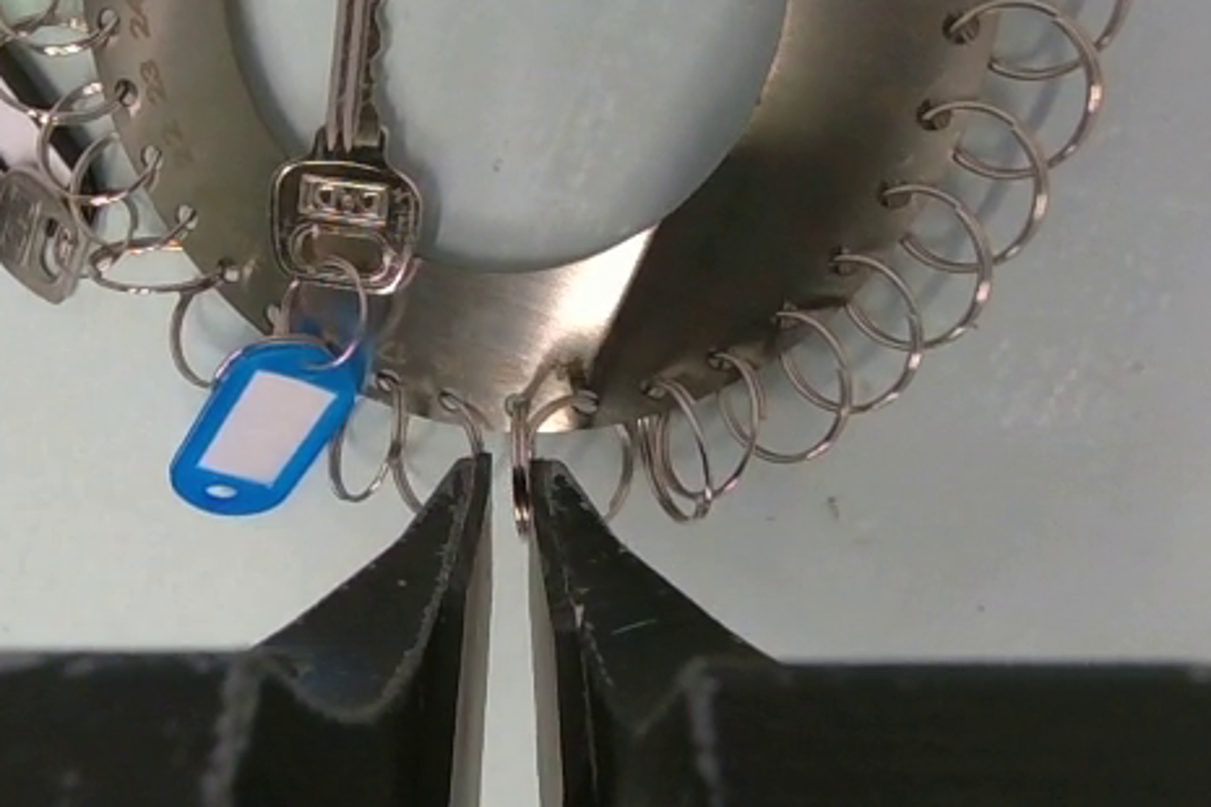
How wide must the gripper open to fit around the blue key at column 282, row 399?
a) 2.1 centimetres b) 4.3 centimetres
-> a)
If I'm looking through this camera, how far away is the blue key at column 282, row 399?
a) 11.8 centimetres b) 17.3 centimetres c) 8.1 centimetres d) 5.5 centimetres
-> b)
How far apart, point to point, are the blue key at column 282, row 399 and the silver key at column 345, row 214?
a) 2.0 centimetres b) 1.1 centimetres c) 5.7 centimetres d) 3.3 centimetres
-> d)
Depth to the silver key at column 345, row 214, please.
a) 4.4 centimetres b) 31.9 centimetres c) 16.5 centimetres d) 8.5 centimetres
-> c)
